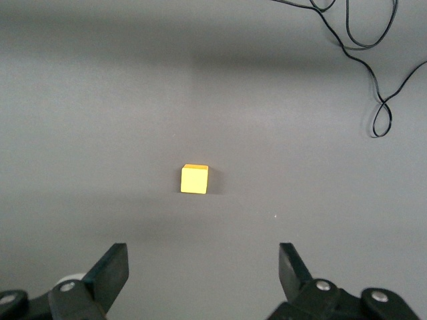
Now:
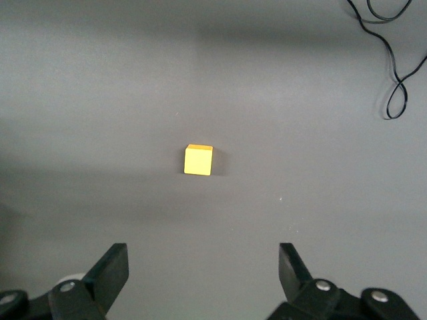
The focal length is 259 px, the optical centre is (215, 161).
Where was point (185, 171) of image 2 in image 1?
[182, 190]
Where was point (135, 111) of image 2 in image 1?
[134, 133]
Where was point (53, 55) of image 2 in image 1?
[58, 82]
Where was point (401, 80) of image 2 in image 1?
[384, 100]
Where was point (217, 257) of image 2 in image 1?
[215, 275]
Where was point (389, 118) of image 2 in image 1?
[376, 136]
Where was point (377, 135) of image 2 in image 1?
[366, 152]
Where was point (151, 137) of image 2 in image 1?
[150, 158]
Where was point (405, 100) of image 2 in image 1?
[390, 119]
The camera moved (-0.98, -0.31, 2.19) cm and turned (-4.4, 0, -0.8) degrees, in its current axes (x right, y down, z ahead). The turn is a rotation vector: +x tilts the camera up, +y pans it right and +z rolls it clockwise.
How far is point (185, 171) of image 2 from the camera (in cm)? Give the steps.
Same point in image 1: (182, 190)
Lens distortion: small
Corrected for the turn = (182, 190) rotated by (4.4, 0, 0.8) degrees = (182, 170)
Disparity in x = 182 - 185 = -3 px, too small to triangulate
Depth by eye ~ 50.3 cm
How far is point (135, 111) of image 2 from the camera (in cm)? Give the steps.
Same point in image 1: (134, 133)
Lens distortion: small
Corrected for the turn = (134, 133) rotated by (4.4, 0, 0.8) degrees = (134, 112)
Disparity in x = 134 - 135 = -1 px, too small to triangulate
Depth by eye ~ 52.8 cm
